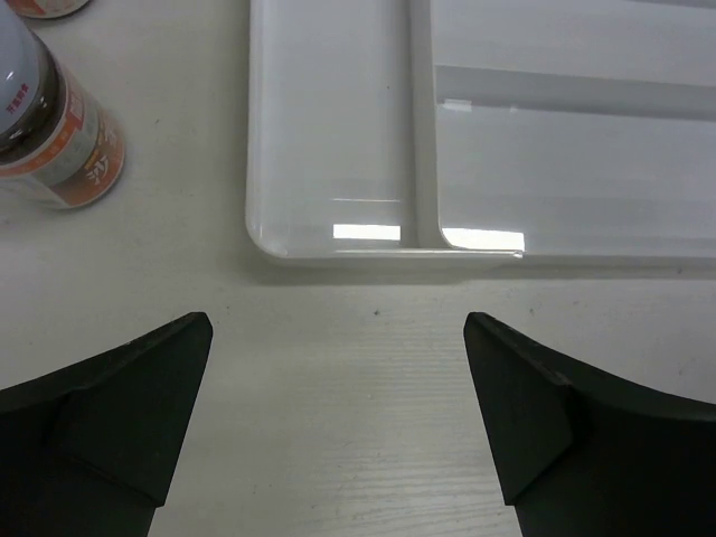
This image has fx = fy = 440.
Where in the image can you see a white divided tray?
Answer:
[337, 168]
